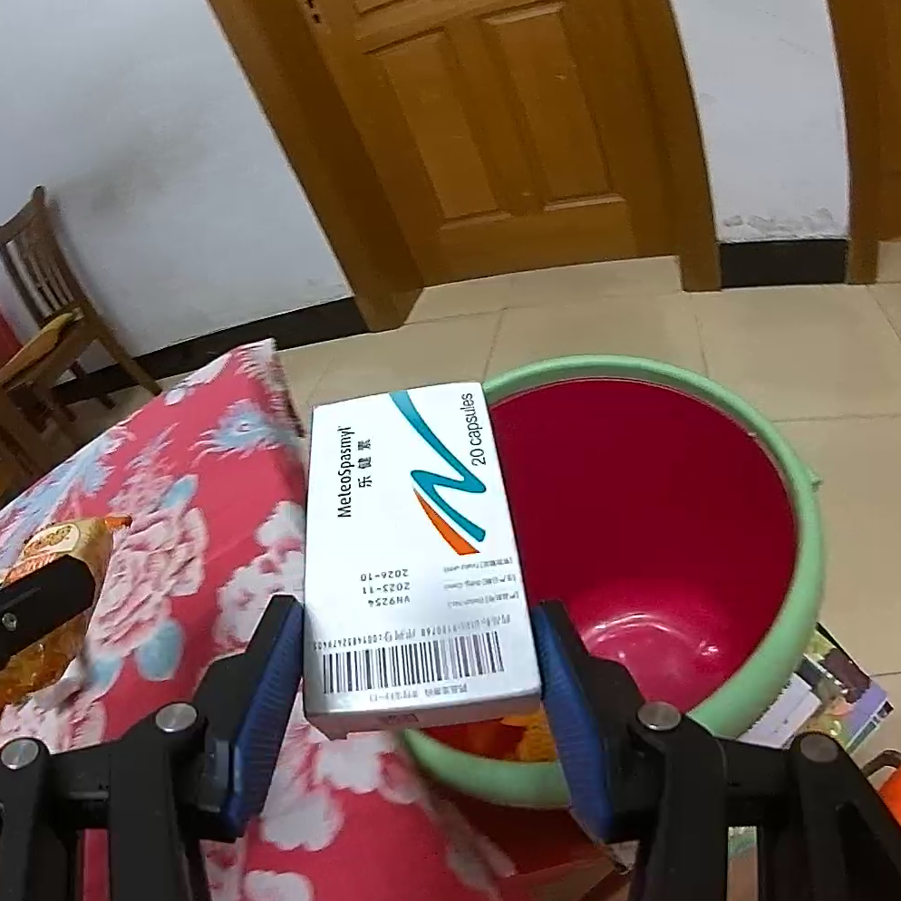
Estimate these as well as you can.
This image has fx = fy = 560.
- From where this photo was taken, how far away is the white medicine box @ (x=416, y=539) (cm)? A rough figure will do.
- It's 13 centimetres away.
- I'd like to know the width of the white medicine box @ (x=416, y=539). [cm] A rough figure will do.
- roughly 5 centimetres
